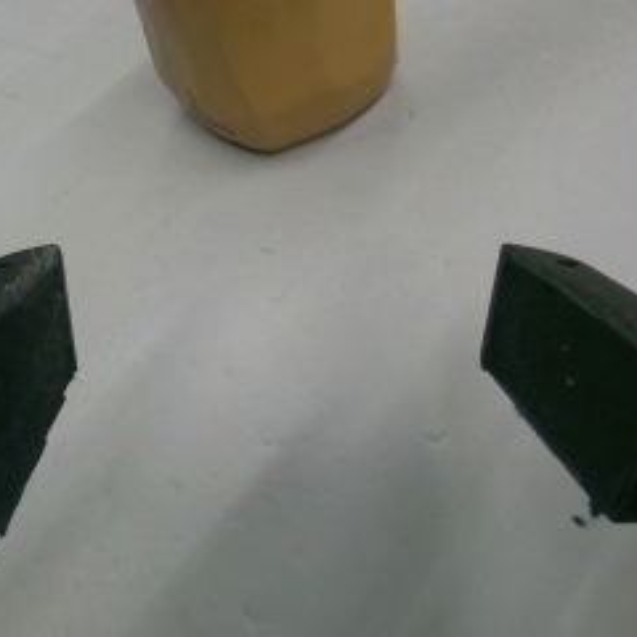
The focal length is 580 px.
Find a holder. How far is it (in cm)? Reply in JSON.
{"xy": [272, 67], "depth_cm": 16.4}
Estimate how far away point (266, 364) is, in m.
0.143
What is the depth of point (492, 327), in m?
0.102
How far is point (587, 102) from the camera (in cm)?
16.6
